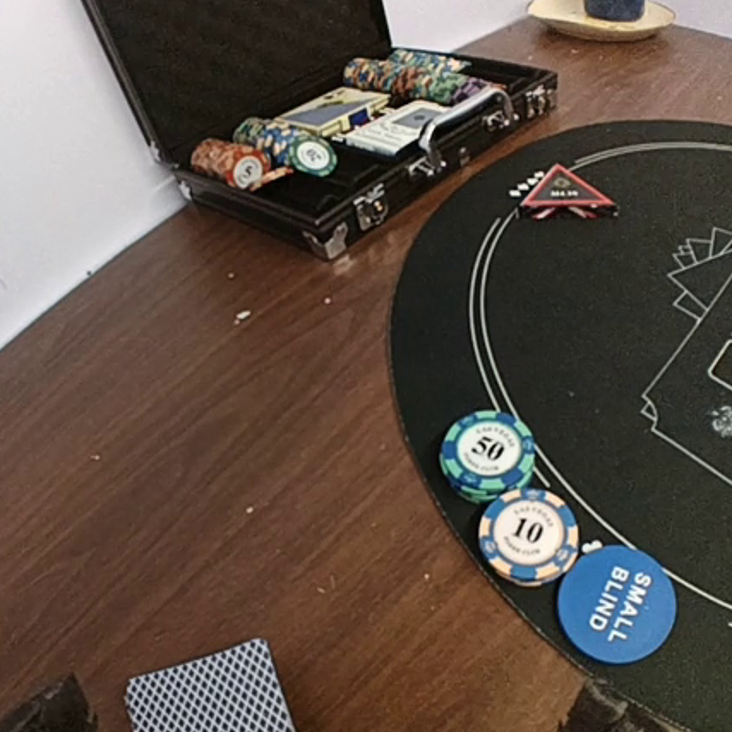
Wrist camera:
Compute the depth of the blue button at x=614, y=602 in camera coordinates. Roughly 19.5 centimetres
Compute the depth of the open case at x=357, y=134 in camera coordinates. Roughly 42.3 centimetres
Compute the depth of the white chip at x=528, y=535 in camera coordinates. Roughly 21.5 centimetres
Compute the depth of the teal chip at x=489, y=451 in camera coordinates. Roughly 23.8 centimetres
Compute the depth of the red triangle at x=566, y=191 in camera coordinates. Roughly 34.3 centimetres
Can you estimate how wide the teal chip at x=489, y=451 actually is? Roughly 4.3 centimetres
